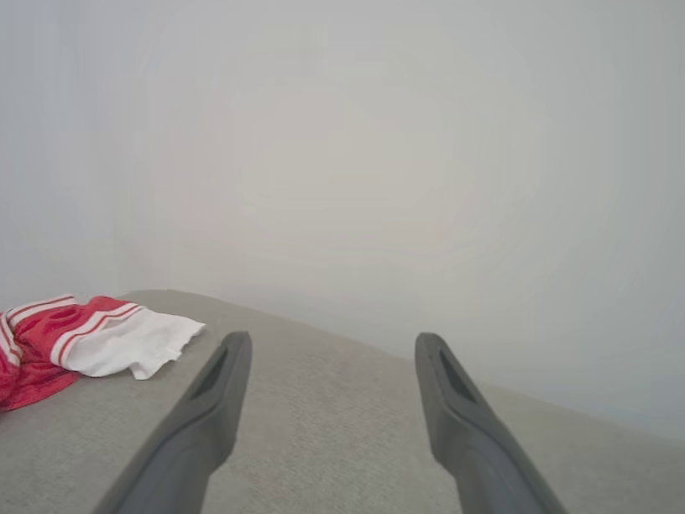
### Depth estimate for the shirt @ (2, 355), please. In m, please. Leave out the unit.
0.35

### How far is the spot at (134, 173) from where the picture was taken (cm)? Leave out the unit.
82

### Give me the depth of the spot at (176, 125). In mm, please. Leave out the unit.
718

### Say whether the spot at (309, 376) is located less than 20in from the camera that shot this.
Yes.

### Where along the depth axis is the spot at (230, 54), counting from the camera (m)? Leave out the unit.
0.61

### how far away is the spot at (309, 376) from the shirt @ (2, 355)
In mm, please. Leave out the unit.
282

